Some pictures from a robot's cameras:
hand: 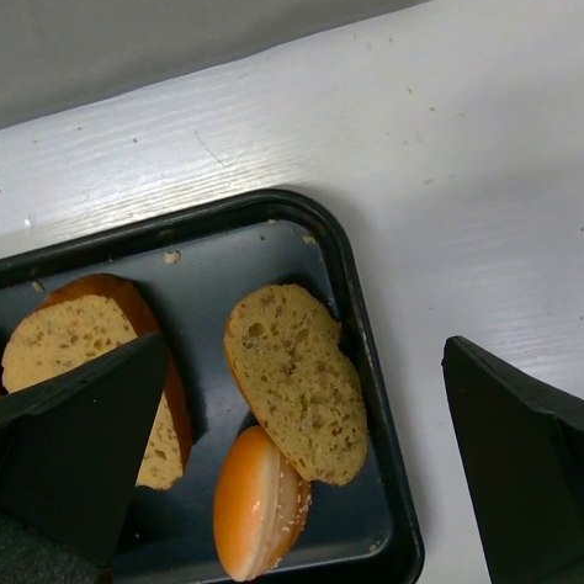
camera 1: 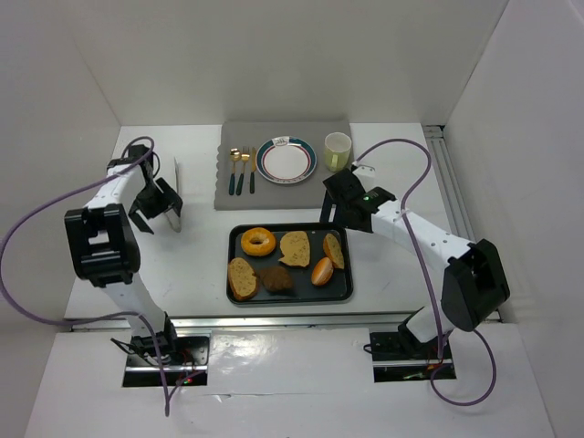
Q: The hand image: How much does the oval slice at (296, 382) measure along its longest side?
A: Roughly 105 millimetres.
